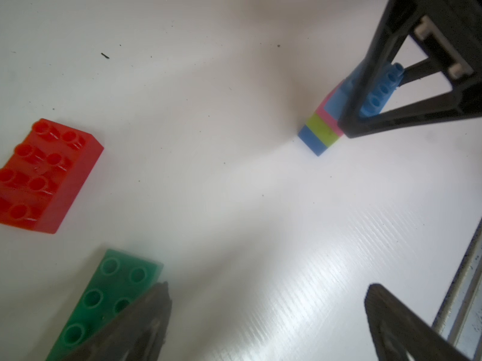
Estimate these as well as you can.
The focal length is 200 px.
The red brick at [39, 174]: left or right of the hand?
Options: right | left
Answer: left
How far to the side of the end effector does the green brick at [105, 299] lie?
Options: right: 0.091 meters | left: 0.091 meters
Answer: left: 0.091 meters
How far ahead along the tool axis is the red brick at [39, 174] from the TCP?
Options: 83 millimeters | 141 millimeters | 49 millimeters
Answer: 49 millimeters
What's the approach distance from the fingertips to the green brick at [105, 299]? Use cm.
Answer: 1.0 centimeters
